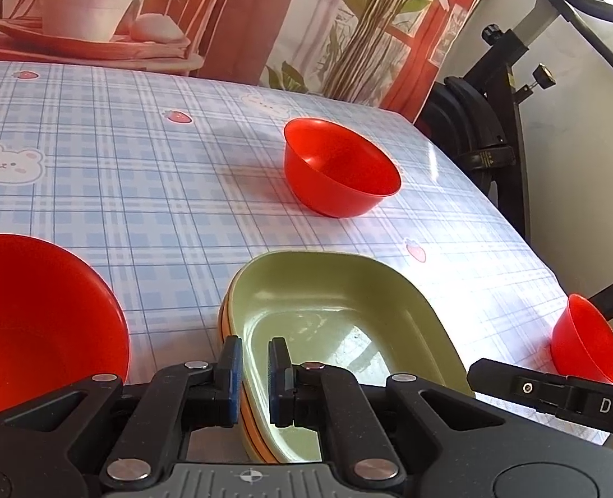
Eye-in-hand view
Prompt: Camera distance of the spot at (263, 185)? Use centimetres.
Response: 37.9 cm.

Prompt: Camera distance of the spot at (20, 97)? Use centimetres.
Response: 32.4 cm.

Prompt: Camera distance of the spot at (303, 76)? Use centimetres.
Response: 76.2 cm.

Prompt: Camera distance of the spot at (501, 46)? Use centimetres.
Response: 83.2 cm.

Prompt: Camera distance of the spot at (337, 247)? Use centimetres.
Response: 36.1 cm.

Prompt: Camera distance of the spot at (123, 67)? Use centimetres.
Response: 57.7 cm.

Prompt: What's the depth to the spot at (242, 172)? Use centimetres.
Response: The depth is 38.1 cm.

